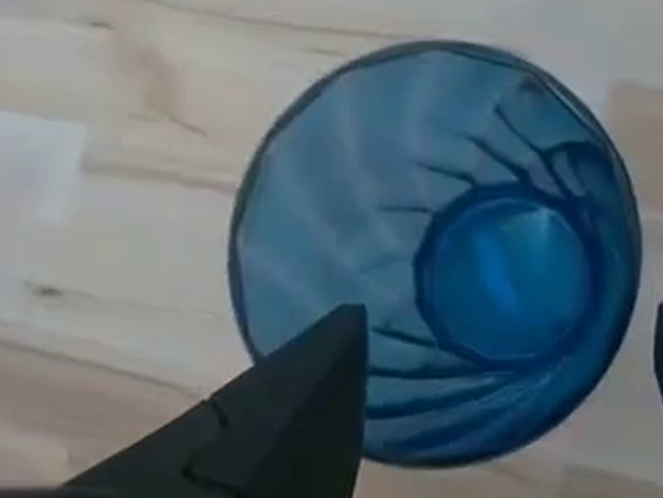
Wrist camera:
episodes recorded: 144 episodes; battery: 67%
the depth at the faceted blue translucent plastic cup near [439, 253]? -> 16 cm.
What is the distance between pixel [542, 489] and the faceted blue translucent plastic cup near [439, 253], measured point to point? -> 13 cm.
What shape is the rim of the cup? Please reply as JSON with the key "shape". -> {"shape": "round"}
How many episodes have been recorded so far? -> So far, 144 episodes have been recorded.
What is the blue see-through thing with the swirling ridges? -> A cup
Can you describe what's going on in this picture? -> The camera looks down into a blue see-through cup with swirling ridges, resting on a pale wooden surface. A dark, pointed gripper finger reaches in from the lower left, overlapping the cup's edge in the view. A sliver of another dark part shows at the right edge.
